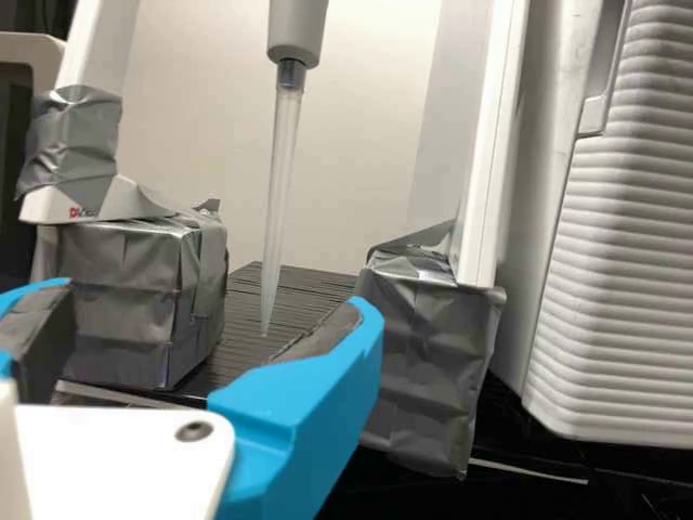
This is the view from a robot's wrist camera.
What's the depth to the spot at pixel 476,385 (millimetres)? ~279 millimetres.
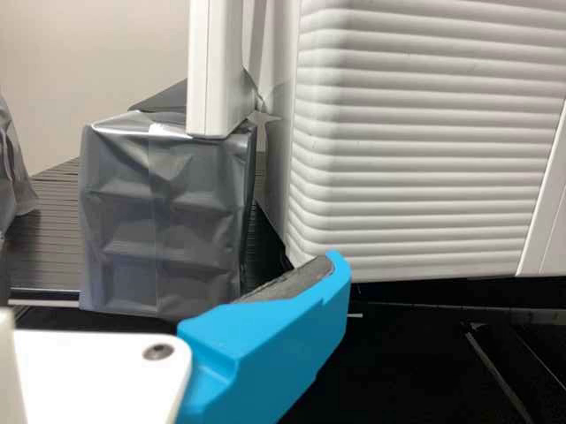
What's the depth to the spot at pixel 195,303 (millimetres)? ~231 millimetres.
